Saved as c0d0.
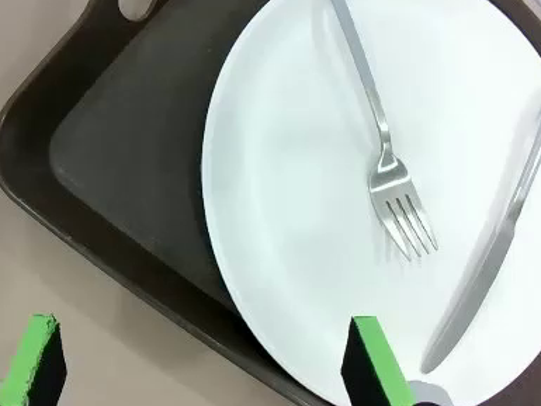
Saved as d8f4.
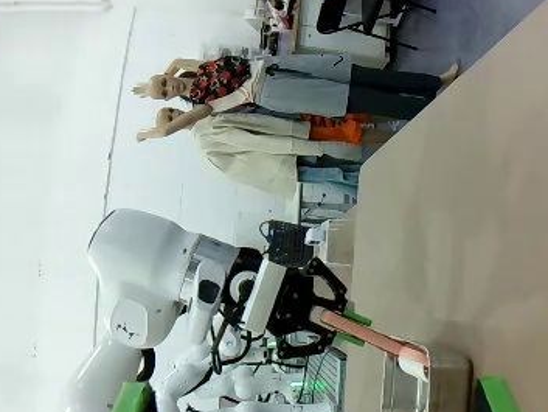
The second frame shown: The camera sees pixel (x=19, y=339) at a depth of 379.3 centimetres.
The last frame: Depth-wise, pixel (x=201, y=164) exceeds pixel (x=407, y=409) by 347.4 centimetres.
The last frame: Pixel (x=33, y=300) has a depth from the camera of 386.2 centimetres.
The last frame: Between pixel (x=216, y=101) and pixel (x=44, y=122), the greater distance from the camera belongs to pixel (x=44, y=122).
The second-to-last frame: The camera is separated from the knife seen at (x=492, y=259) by 28.0 centimetres.
